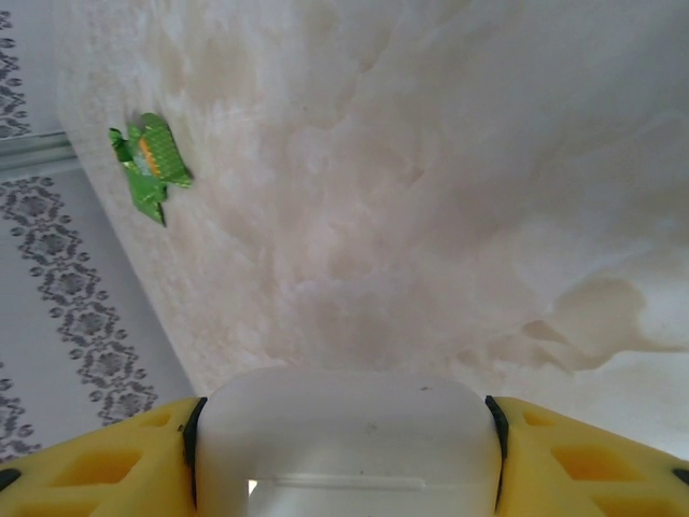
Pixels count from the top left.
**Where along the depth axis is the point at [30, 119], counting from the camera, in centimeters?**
The point at [30, 119] sits about 53.5 centimeters away.

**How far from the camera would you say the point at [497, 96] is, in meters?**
Roughly 0.125 meters.

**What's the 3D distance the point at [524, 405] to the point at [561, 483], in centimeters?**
Just about 2.6 centimeters.

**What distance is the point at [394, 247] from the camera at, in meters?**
Roughly 0.180 meters from the viewpoint.

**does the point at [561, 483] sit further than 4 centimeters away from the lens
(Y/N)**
Y

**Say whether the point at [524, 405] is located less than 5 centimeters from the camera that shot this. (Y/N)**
N

